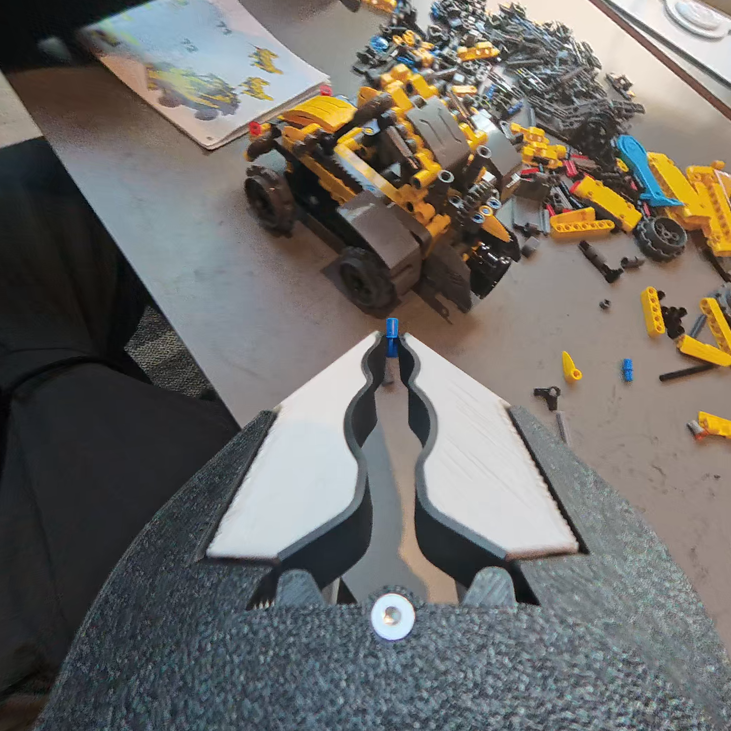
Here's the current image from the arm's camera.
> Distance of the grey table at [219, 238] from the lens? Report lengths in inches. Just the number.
10.1
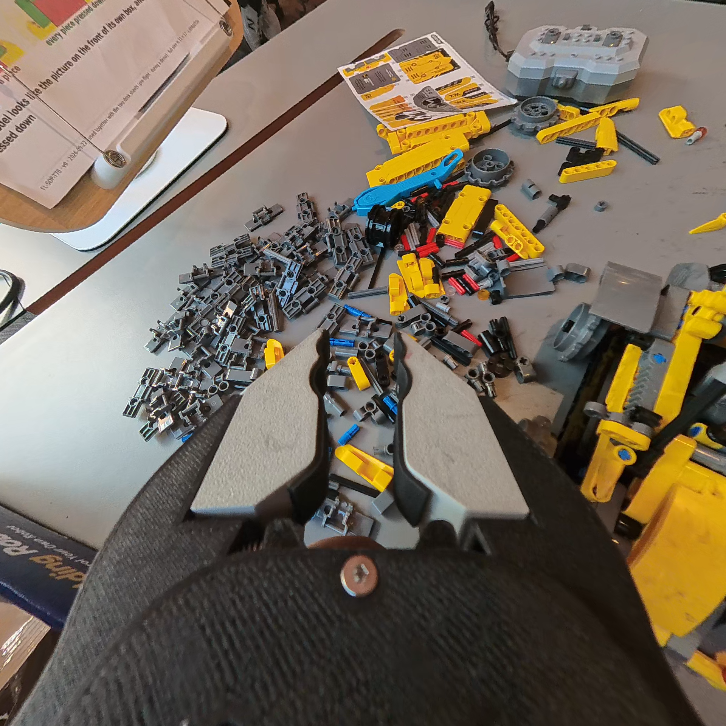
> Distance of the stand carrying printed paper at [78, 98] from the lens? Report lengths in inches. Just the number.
8.7
